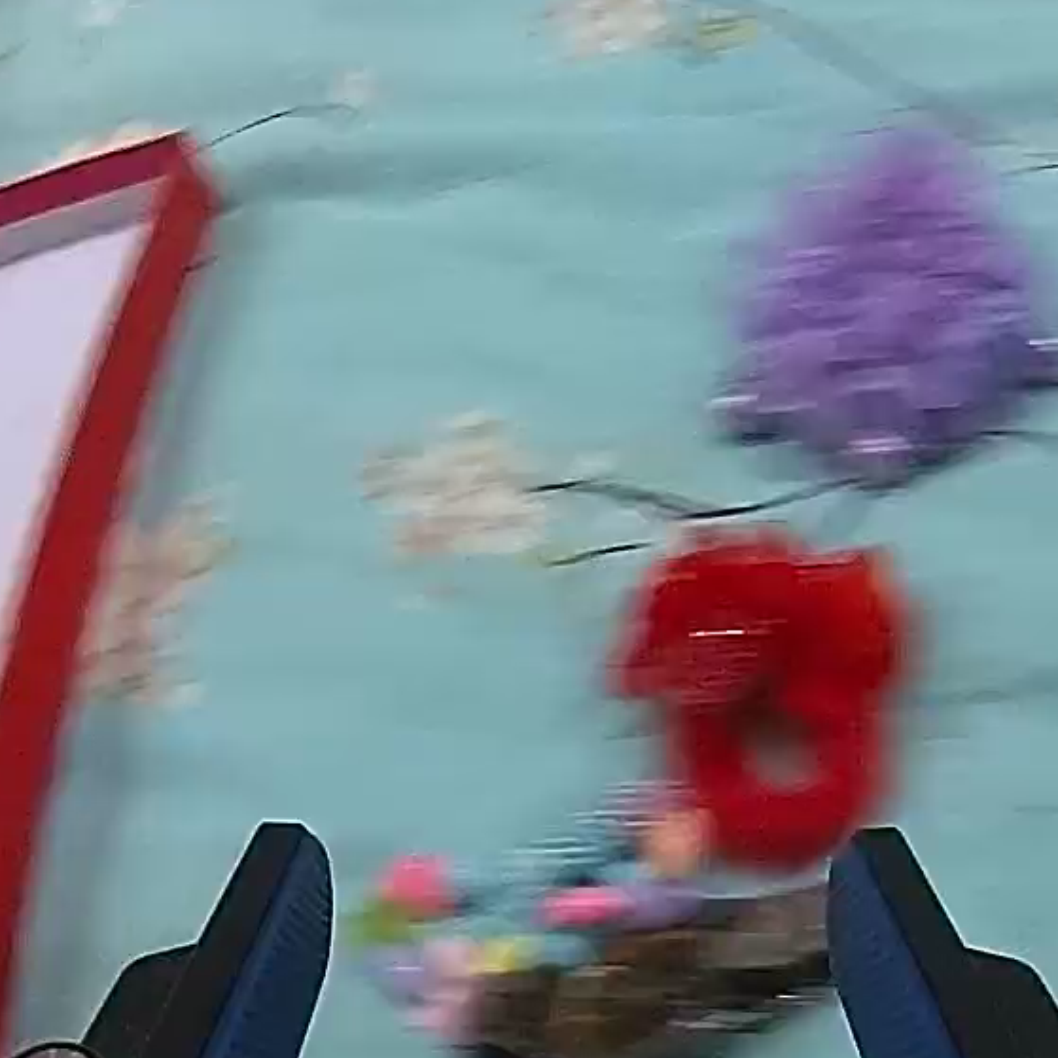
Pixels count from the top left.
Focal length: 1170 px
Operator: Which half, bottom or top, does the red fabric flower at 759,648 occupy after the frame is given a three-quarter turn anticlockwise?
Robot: bottom
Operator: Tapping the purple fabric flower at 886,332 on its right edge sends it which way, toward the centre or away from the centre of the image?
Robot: toward the centre
